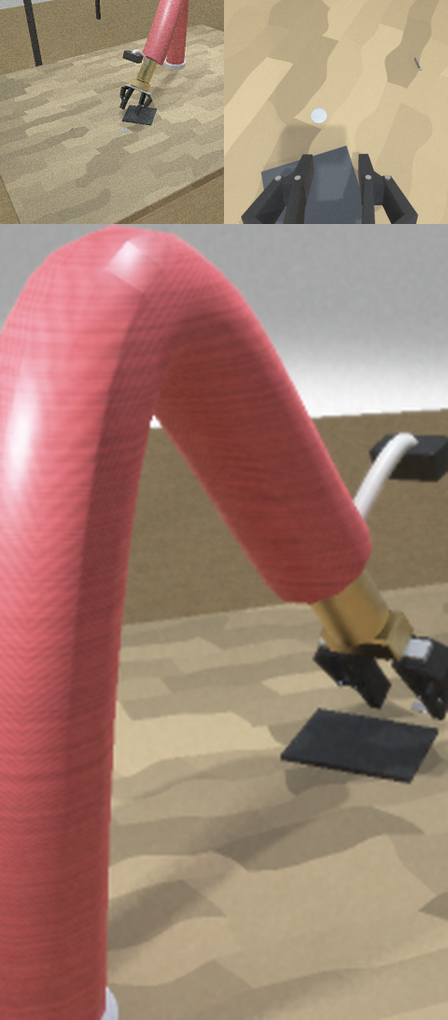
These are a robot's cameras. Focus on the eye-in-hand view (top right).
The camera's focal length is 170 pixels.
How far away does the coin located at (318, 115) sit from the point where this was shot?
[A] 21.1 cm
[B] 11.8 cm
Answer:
[A] 21.1 cm
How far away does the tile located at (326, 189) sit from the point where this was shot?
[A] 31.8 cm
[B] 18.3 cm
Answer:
[B] 18.3 cm
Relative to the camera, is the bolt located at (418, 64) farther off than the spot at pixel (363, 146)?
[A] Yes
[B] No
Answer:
[A] Yes
